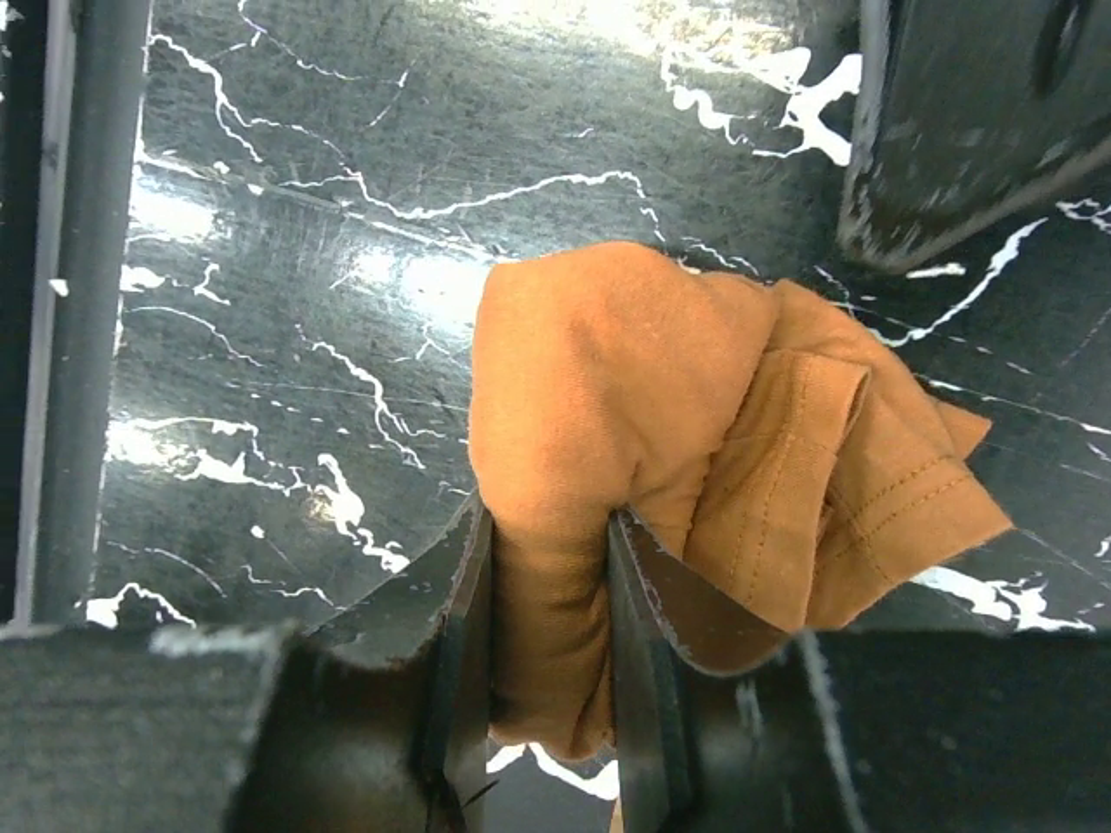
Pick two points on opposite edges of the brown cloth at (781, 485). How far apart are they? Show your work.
Actual size: about 8.8 cm
Opposite edges: (489, 509), (969, 470)
Size in the image = sqrt((969 - 489)^2 + (509 - 470)^2) = 482 px
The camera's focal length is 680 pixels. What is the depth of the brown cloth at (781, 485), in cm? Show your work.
Distance = focal length * actual size / size in the image = 680 * 8.8 / 482 = 12.4 cm
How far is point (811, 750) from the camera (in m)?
0.04
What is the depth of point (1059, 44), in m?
0.08
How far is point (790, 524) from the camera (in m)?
0.13
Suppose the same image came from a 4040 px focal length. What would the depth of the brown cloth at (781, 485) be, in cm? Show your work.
Distance = focal length * actual size / size in the image = 4040 * 8.8 / 482 = 73.8 cm
